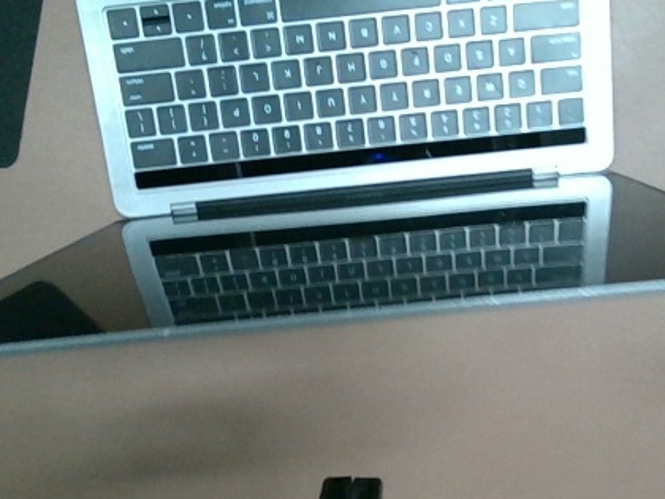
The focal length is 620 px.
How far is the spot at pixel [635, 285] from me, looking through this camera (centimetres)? 17 centimetres
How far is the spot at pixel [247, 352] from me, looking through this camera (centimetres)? 40 centimetres
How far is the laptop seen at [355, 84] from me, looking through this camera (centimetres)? 36 centimetres
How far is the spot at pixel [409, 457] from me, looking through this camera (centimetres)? 40 centimetres
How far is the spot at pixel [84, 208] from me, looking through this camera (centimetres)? 39 centimetres
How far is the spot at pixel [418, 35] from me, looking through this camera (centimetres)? 36 centimetres
